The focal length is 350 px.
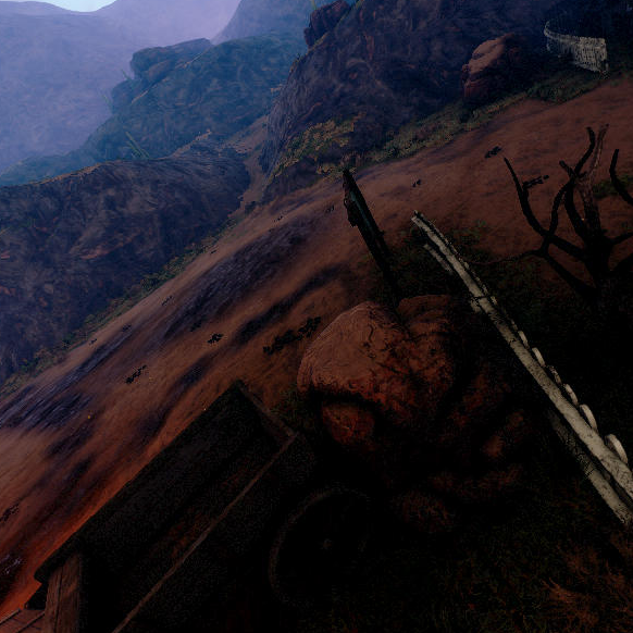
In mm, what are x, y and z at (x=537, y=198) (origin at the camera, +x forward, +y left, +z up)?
(7198, -4693, 2501)

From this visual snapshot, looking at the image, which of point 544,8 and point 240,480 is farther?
point 544,8

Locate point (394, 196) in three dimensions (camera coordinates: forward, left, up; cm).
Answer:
(1233, -281, 433)

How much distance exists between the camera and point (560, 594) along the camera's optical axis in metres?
2.46

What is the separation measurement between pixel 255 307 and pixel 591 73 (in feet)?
45.5

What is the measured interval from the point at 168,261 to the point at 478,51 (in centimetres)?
2411

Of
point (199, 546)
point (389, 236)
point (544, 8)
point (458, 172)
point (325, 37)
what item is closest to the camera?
point (199, 546)

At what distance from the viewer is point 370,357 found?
3.27 meters

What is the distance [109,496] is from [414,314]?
7020 mm

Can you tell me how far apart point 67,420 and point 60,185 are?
28.3 m

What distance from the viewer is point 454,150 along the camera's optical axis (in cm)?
1270

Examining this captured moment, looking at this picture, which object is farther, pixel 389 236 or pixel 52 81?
pixel 52 81

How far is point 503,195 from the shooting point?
8082 millimetres

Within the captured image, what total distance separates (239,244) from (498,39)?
16.2 m

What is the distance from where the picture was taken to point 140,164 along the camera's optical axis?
110 ft

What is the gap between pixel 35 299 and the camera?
88.5 feet

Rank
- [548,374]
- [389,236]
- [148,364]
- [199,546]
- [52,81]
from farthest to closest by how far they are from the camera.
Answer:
1. [52,81]
2. [148,364]
3. [389,236]
4. [548,374]
5. [199,546]

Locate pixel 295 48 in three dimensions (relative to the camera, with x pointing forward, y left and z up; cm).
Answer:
(5884, 360, 4642)

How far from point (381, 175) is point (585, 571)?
1549cm

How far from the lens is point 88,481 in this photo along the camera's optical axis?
8035 mm

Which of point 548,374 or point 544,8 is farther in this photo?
point 544,8

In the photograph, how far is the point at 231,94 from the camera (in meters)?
53.8

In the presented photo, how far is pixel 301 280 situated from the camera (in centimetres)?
1071
